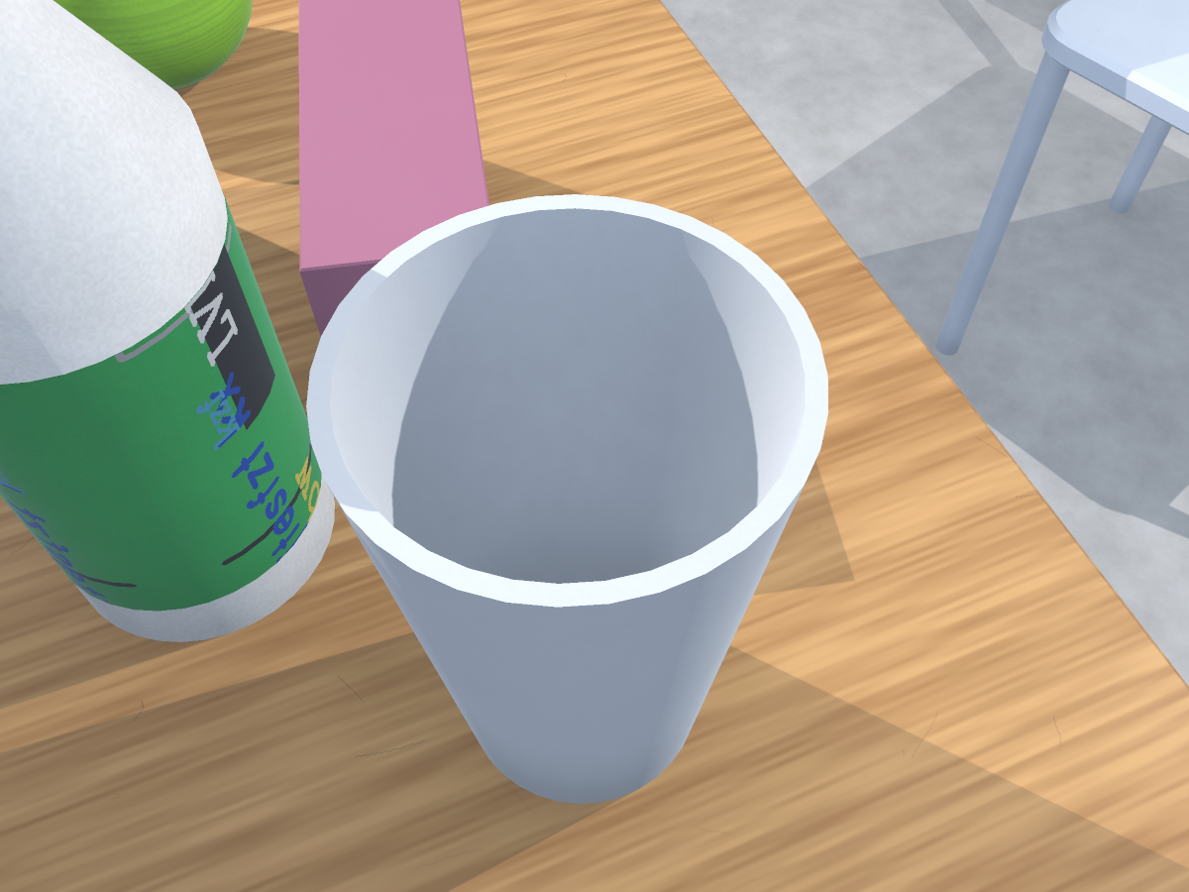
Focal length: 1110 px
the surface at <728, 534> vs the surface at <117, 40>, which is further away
The surface at <117, 40>.

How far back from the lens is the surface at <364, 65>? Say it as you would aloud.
Twenty-six centimetres.

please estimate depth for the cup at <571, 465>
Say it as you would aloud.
Twenty-one centimetres.

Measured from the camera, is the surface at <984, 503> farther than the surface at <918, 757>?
Yes.

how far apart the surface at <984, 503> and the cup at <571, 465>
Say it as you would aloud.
Eleven centimetres.

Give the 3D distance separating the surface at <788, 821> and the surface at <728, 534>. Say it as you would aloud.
Eleven centimetres.

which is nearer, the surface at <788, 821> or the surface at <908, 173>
The surface at <788, 821>.

